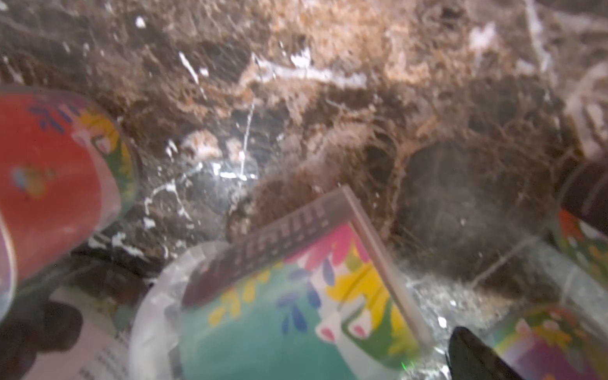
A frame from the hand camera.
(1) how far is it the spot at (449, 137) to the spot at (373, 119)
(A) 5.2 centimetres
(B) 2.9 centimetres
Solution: B
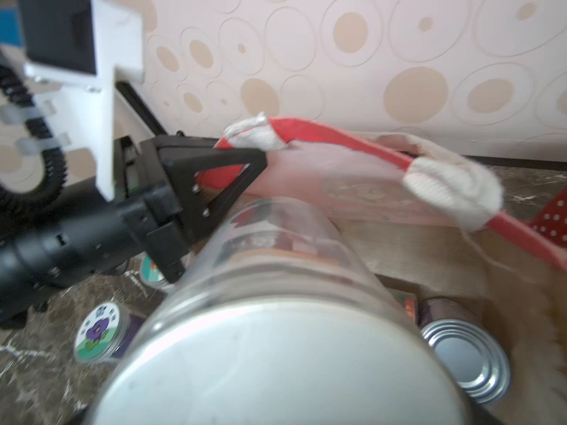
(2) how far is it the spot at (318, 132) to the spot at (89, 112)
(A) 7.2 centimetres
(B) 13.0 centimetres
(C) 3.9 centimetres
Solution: B
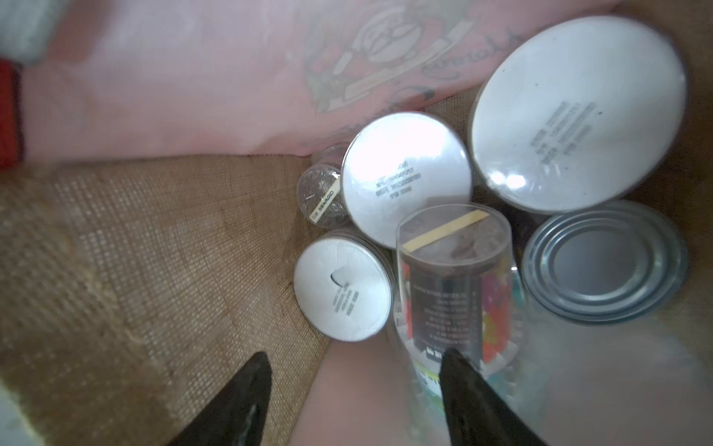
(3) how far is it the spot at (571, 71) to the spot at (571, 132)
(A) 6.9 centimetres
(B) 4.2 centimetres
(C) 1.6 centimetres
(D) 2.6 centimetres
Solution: D
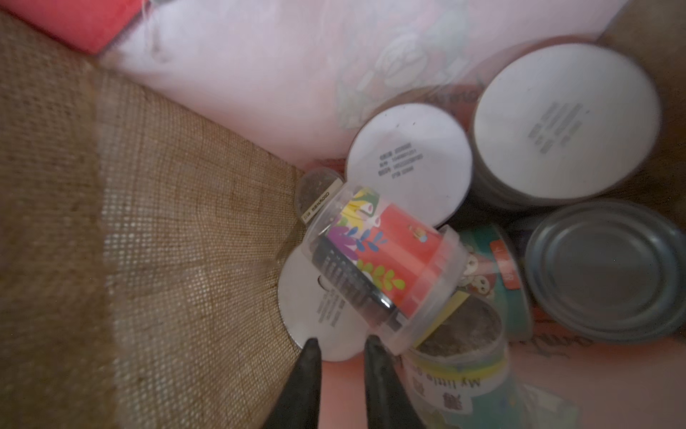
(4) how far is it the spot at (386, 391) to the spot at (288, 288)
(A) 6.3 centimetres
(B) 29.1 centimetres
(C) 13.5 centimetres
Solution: C
